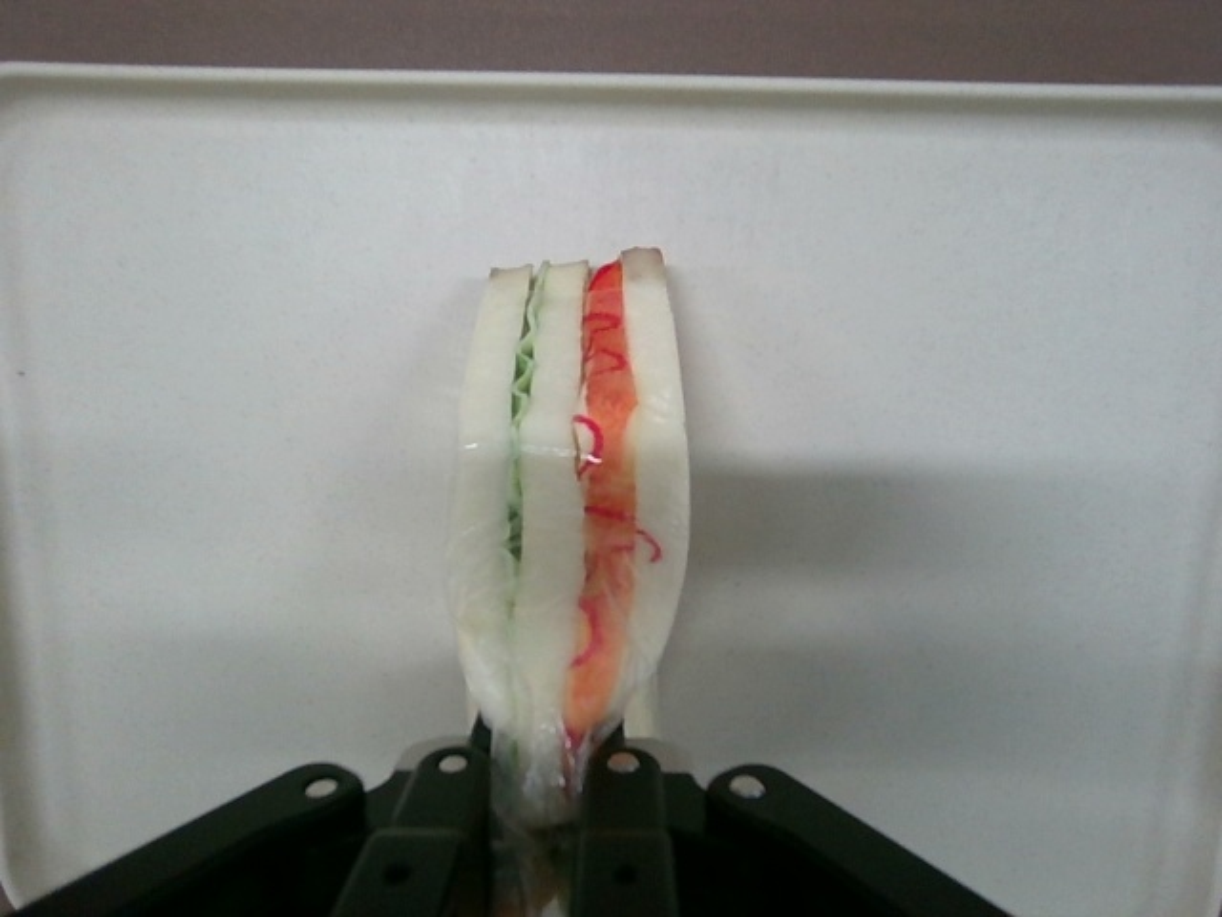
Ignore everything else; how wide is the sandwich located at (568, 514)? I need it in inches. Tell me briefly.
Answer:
For the sandwich located at (568, 514), the width is 1.8 inches.
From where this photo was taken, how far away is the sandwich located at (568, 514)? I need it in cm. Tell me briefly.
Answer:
The sandwich located at (568, 514) lies at roughly 13.9 centimetres from the camera.
